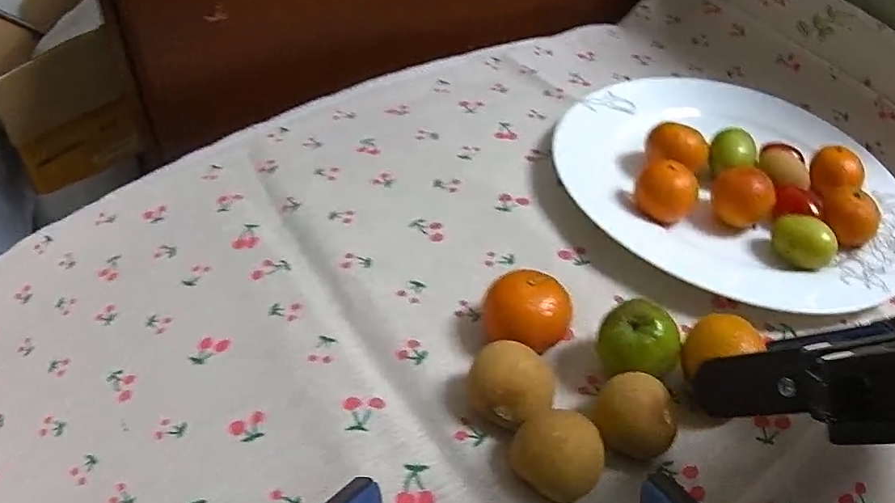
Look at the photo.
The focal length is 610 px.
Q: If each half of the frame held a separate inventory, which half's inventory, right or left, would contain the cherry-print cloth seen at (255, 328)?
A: left
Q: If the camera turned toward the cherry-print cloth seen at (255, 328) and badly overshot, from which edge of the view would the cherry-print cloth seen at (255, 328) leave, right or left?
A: right
